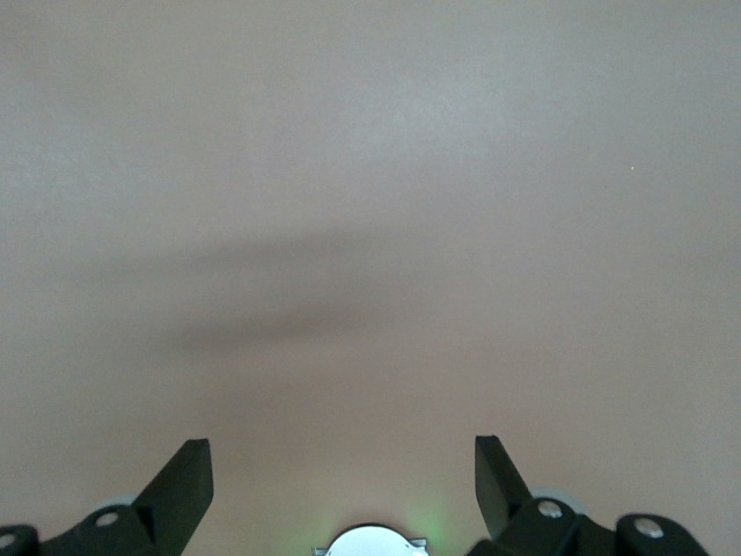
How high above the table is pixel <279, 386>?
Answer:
0.0 inches
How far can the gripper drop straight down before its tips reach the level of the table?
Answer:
18.1 inches
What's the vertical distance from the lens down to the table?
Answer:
23.7 inches
